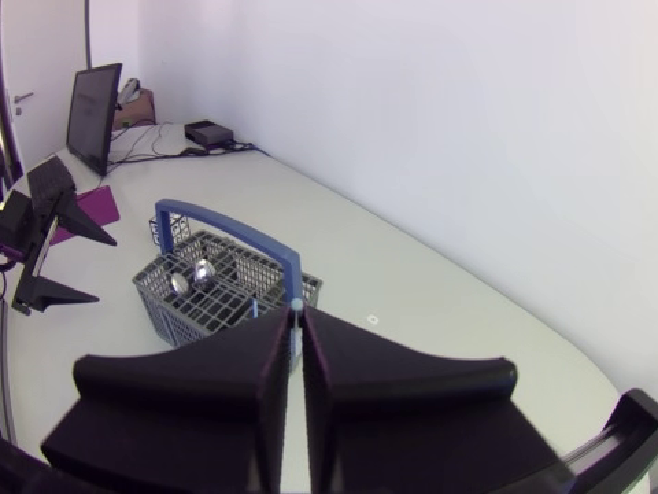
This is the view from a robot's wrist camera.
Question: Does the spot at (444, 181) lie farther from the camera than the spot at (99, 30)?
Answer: No

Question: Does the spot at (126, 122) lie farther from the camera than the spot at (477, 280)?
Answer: Yes

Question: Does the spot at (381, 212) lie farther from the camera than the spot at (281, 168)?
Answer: No

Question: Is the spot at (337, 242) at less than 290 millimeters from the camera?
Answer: No

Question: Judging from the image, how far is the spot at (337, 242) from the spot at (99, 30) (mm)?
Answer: 2526

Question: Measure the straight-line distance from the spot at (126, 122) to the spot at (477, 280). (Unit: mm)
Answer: 2284

